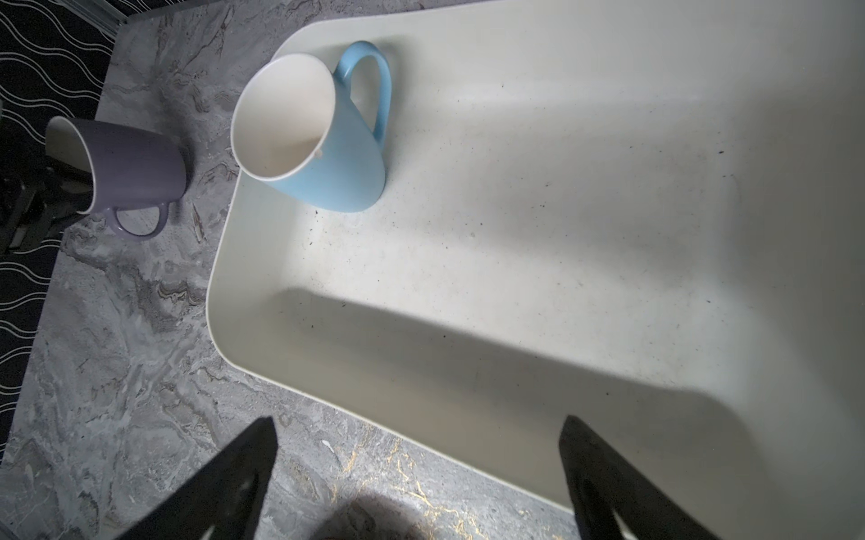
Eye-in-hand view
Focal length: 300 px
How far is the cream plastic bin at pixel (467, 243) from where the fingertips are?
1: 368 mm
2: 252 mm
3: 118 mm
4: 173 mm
4
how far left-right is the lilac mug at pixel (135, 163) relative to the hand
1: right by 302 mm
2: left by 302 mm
2
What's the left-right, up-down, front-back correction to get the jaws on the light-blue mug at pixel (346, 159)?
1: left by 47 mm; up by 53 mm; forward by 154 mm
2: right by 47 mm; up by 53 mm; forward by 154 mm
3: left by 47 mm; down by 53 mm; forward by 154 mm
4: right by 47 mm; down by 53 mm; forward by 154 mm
1
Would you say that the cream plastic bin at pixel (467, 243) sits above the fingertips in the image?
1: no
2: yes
2
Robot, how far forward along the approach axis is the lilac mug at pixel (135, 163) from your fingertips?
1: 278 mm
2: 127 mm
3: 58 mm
1
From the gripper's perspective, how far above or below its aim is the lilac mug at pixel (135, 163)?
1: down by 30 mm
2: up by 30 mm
2
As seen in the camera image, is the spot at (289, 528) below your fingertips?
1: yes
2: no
1
